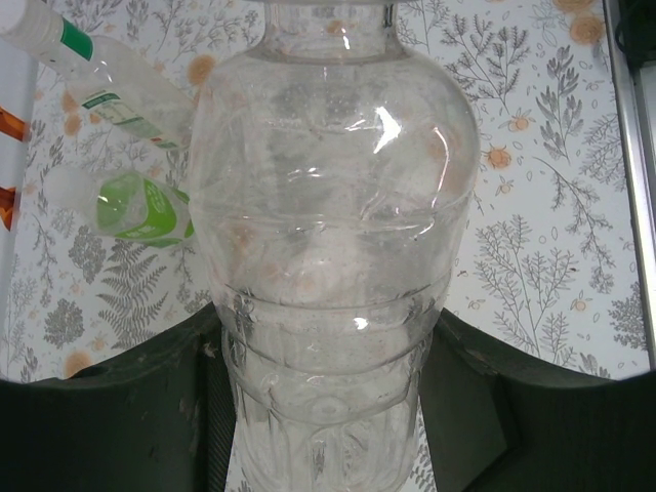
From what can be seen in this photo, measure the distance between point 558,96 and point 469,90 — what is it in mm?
78

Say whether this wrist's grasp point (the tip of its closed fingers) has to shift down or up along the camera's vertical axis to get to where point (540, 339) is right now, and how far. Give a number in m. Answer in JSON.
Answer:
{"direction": "down", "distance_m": 0.060}

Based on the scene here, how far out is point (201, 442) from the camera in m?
0.097

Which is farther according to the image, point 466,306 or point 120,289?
point 120,289

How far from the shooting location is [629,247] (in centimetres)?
33.1

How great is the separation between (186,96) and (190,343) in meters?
0.436

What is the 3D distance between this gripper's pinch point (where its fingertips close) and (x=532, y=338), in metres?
0.267

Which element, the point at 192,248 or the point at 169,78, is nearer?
the point at 192,248

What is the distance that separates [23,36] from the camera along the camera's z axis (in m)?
0.293

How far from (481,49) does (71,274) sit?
533mm

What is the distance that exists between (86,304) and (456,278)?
42.6 cm

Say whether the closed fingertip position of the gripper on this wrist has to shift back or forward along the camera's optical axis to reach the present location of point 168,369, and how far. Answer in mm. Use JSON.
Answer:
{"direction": "back", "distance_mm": 69}

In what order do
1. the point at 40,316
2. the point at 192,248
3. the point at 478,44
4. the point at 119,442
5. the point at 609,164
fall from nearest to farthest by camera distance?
the point at 119,442 < the point at 609,164 < the point at 478,44 < the point at 192,248 < the point at 40,316

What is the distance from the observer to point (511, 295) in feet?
1.150

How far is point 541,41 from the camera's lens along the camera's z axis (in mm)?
378

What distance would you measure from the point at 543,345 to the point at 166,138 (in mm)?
429

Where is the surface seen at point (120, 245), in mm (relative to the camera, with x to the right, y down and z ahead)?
(-246, -2, 481)

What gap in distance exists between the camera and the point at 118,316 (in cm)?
46.6

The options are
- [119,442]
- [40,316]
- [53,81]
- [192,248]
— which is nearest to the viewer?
[119,442]

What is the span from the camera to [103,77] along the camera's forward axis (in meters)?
0.354

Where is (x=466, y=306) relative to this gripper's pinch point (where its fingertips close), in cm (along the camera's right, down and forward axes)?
(12.7, 3.5, 21.0)

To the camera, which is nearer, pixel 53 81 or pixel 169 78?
pixel 169 78

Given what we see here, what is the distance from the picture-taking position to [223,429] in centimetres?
11.6

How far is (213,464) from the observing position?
0.351 feet

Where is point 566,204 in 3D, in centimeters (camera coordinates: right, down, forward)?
(21.3, -3.7, 34.9)

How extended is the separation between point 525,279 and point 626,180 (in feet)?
0.389

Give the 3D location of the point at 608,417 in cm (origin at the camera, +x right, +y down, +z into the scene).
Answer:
(3.2, 1.9, 4.5)
